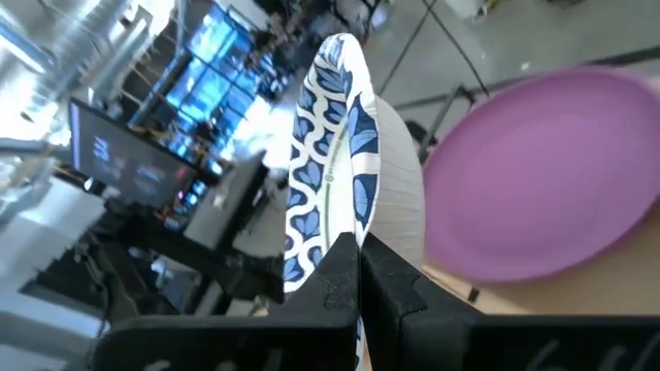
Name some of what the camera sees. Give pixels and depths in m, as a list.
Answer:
- purple plate (536, 176): 0.274 m

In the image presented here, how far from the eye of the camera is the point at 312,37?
500.8cm

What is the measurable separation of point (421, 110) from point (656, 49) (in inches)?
51.42

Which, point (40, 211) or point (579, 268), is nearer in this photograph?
point (579, 268)

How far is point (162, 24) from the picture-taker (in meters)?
4.719

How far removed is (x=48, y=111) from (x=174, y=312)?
4.787 metres

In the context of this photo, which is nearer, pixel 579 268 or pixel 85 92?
pixel 579 268

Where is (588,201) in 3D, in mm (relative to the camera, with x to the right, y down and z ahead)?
(180, 9, 229)

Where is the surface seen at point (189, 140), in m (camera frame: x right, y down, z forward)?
(-2.051, -0.702, 4.952)

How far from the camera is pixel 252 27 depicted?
16.482ft

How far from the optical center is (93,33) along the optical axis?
13.360 feet

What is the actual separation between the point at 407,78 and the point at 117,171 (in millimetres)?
2473

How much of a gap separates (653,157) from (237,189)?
3.481ft

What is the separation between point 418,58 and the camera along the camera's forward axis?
9.787 ft

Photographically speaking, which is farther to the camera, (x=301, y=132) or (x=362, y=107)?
(x=301, y=132)

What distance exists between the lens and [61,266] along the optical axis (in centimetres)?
417.3

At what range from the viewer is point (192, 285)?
1.076 metres

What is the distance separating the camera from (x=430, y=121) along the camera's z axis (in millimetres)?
2290
